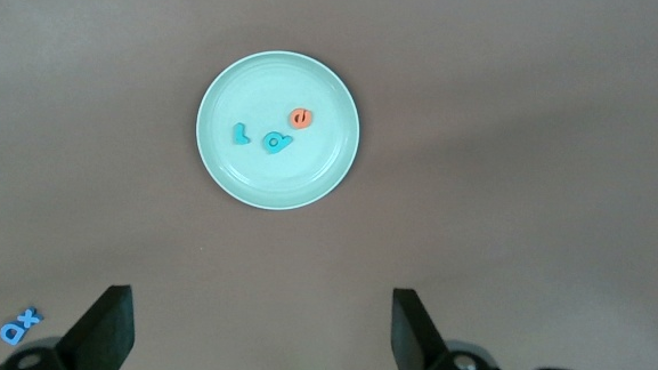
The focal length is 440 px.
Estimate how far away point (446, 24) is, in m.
0.538
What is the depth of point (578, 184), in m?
0.591
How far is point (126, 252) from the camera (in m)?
0.599
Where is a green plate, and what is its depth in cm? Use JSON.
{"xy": [276, 80], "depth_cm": 54.5}
